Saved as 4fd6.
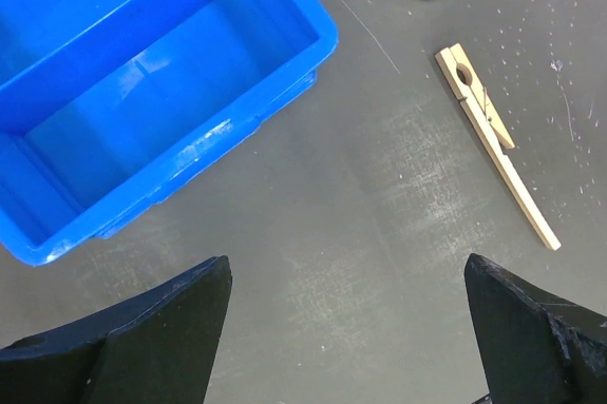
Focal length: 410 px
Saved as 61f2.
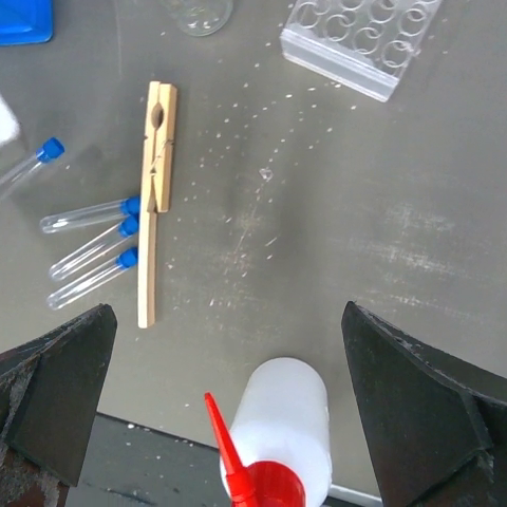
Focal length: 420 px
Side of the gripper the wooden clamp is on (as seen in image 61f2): left
